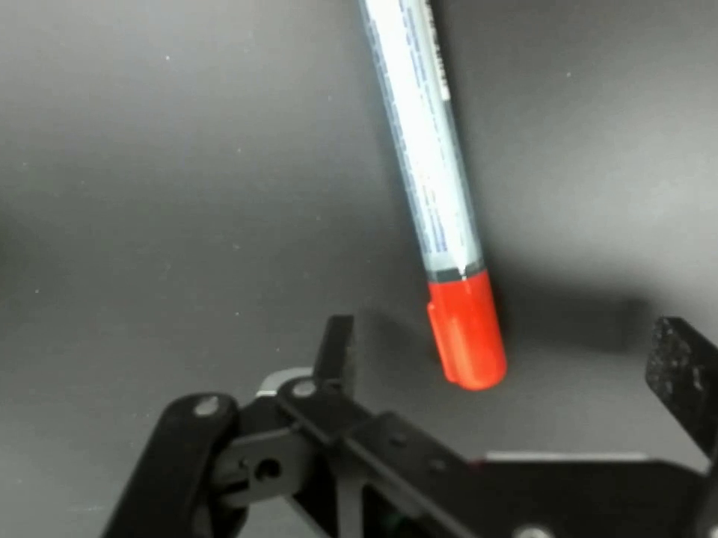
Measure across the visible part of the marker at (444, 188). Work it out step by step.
True size ≈ 1.7 cm
Edge pixels: (408, 197), (466, 184)
Apparent size = √((466 − 408)² + (197 − 184)²) = 59 px
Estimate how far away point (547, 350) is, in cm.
17.9
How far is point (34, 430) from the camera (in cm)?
20.1
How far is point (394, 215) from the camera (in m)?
0.171
